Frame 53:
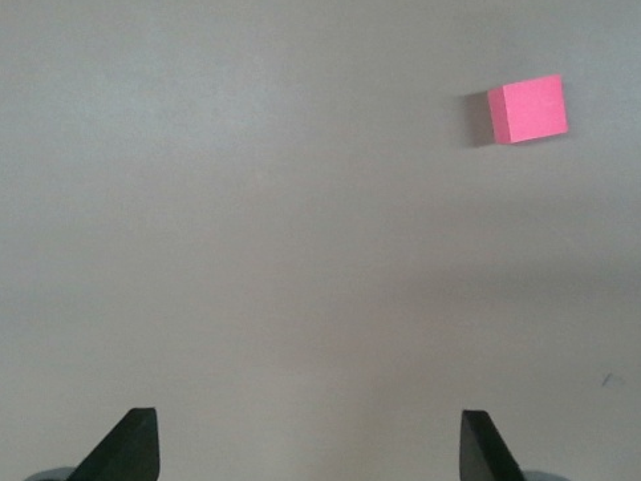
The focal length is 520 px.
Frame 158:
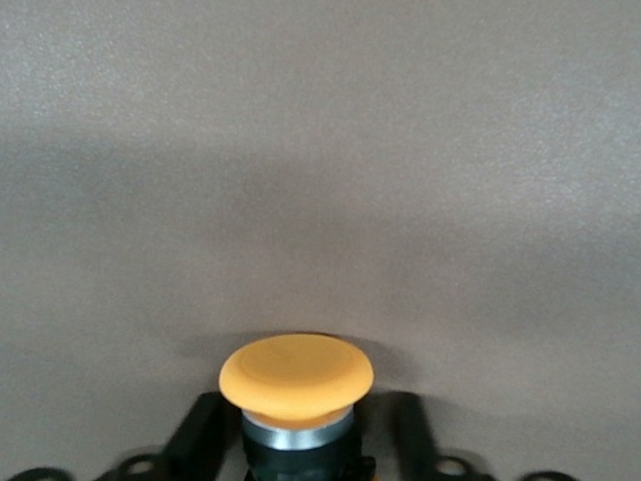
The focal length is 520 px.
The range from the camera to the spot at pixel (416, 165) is 13.7 cm.
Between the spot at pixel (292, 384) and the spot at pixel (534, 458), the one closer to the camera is the spot at pixel (292, 384).
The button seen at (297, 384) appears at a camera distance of 12.0 cm.
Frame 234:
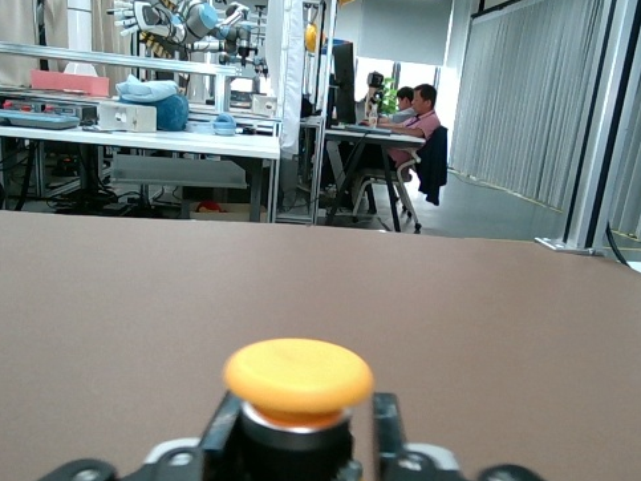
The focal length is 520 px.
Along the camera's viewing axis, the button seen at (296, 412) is 12.3 cm out.
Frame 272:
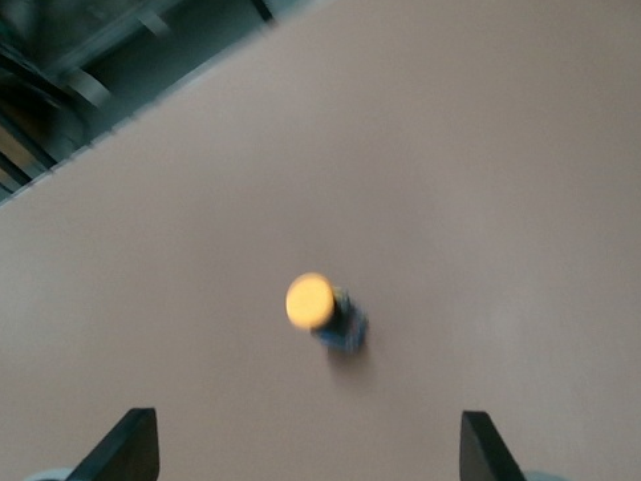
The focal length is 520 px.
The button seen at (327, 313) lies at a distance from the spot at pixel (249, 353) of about 13.6 cm.
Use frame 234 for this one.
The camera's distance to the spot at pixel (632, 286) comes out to 48.9 cm.
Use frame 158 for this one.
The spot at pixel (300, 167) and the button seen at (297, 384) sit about 5.7 cm from each other.
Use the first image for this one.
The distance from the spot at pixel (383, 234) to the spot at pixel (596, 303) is 27.5 cm.
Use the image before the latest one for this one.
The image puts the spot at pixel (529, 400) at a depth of 27.3 cm.
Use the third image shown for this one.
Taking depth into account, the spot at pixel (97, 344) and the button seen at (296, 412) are 20.7 cm apart.
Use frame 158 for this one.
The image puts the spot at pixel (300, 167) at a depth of 13.9 cm.
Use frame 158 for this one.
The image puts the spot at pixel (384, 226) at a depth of 14.0 cm.
